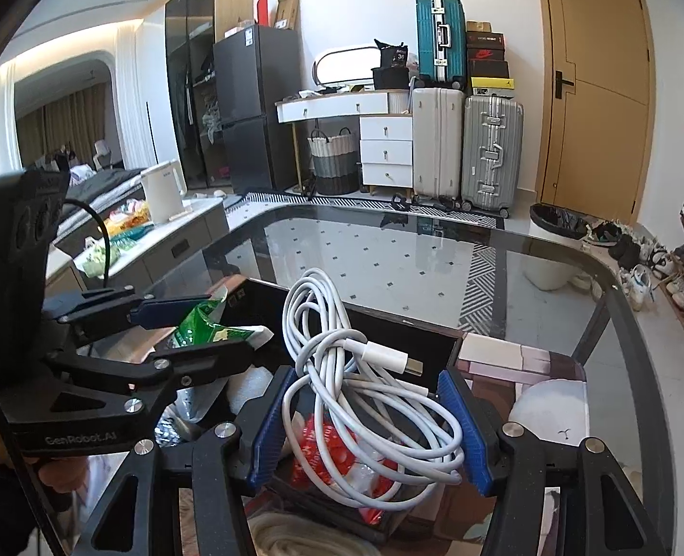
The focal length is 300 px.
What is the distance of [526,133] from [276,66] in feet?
6.310

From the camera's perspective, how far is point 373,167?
6.067 ft

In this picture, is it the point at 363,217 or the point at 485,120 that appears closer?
the point at 363,217

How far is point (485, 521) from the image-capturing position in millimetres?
119

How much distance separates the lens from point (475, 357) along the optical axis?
0.237 metres

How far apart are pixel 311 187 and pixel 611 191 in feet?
7.687

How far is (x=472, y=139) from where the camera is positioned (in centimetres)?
144.0

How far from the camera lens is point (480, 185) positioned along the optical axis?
155.1 cm

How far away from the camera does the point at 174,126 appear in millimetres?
2412

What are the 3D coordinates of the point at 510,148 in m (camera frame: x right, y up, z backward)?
(0.921, 0.754, -1.343)

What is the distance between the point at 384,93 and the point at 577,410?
6.057 feet

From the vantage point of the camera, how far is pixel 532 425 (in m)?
0.170

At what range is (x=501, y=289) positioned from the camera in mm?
329

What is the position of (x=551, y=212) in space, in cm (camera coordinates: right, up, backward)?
(85.4, 29.1, -97.4)

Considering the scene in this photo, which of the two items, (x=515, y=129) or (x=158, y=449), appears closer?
(x=158, y=449)

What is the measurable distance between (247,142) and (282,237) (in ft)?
6.636

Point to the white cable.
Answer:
(354, 376)

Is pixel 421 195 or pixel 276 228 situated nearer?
pixel 276 228
